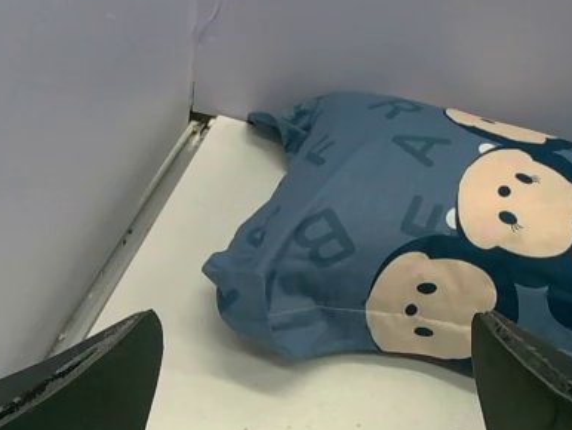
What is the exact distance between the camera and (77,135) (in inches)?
22.67

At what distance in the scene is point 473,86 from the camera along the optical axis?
29.49 inches

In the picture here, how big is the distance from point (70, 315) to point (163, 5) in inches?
14.34

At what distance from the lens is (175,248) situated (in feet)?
2.311

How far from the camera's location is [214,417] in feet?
1.840

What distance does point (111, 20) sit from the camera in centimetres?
57.6

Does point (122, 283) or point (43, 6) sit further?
point (122, 283)

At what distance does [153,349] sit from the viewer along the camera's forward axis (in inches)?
5.67

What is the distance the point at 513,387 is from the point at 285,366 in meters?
0.516

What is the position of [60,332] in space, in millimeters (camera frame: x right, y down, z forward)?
(-245, 129, 649)

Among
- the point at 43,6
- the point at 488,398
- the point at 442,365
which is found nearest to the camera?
the point at 488,398

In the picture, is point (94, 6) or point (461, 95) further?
point (461, 95)

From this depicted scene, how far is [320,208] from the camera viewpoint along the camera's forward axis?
0.573 metres

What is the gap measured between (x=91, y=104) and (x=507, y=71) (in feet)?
1.602

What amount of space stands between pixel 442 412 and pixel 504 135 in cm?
31.2

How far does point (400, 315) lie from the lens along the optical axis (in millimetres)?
583

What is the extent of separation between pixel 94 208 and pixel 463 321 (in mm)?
412

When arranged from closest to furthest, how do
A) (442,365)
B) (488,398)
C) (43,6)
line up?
(488,398)
(43,6)
(442,365)

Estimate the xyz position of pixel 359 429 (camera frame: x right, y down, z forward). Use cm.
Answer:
(7.3, 21.4, 56.8)

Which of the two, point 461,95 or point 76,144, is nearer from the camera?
point 76,144

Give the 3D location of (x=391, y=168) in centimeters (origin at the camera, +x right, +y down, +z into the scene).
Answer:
(10.9, -4.8, 59.6)

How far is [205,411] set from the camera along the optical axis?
0.565 meters

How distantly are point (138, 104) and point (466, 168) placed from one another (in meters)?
0.378
